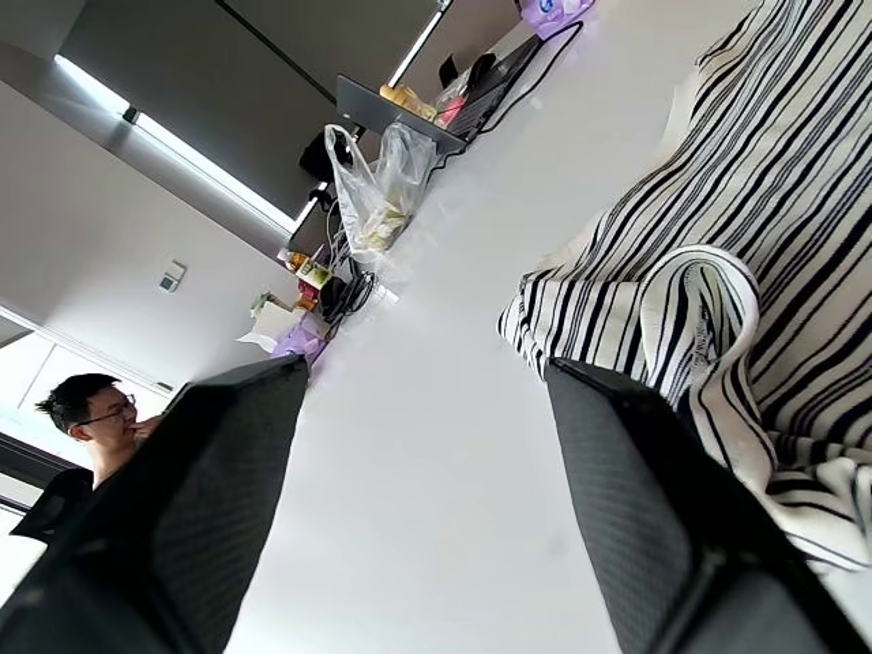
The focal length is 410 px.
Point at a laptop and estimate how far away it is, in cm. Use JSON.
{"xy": [361, 105], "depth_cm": 78.2}
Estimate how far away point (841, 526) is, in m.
0.09
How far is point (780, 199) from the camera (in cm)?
16.6
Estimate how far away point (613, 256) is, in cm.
22.4
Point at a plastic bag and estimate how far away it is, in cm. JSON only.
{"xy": [379, 200], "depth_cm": 76.8}
